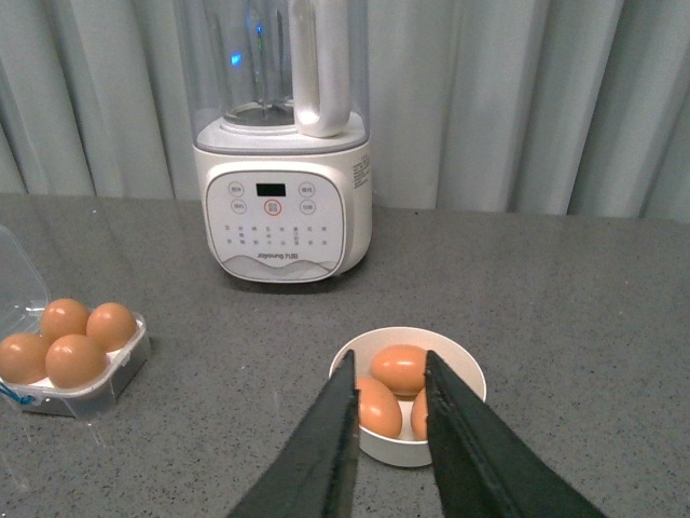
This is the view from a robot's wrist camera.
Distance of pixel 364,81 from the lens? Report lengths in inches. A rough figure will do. 18 inches
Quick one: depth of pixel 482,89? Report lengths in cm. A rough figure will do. 64 centimetres
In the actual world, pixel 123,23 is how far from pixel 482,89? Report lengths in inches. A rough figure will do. 21 inches
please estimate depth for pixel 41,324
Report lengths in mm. 385 millimetres
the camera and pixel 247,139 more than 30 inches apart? no
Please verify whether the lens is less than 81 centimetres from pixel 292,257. yes
